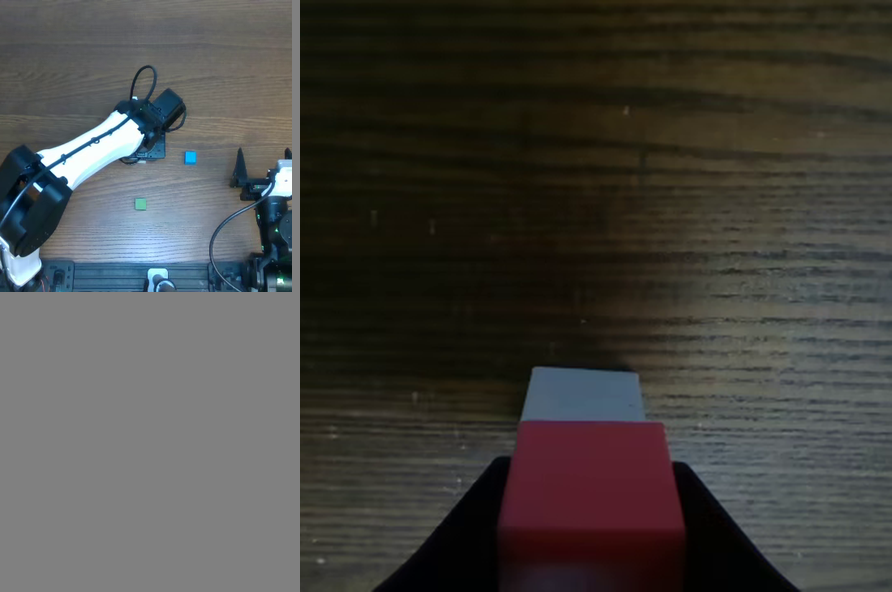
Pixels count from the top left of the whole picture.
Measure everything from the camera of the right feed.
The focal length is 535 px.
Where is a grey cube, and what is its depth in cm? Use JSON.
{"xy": [583, 395], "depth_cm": 11.9}
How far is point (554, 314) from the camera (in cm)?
12.7
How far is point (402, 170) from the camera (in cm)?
11.7
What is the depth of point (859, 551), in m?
0.147
